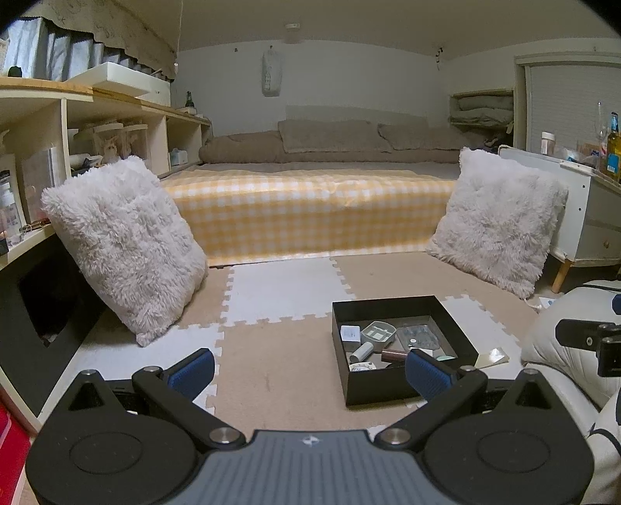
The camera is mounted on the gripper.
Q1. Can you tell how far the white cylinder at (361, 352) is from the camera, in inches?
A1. Its depth is about 17.5 inches.

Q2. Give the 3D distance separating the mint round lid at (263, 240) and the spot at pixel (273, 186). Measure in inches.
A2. I don't see the mint round lid anywhere in the frame.

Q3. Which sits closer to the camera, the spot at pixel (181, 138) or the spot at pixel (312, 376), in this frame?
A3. The spot at pixel (312, 376) is nearer the lens.

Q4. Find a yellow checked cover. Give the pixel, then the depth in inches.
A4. (311, 210), 29.4 inches

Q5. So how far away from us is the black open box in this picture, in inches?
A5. Estimated at 19.9 inches.

